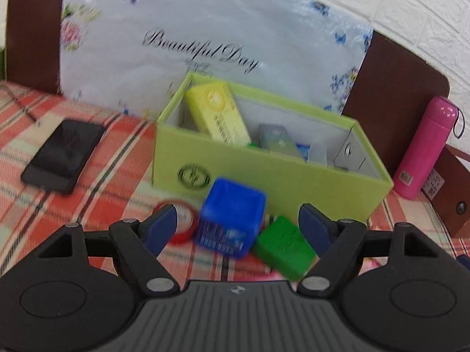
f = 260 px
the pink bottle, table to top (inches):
7.2
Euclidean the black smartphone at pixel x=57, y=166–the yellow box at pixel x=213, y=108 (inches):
8.4
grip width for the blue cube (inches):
2.1
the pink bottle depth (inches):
13.9
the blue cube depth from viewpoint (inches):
8.8
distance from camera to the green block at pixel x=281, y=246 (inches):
9.9
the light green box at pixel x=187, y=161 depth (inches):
10.6
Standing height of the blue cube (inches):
2.2
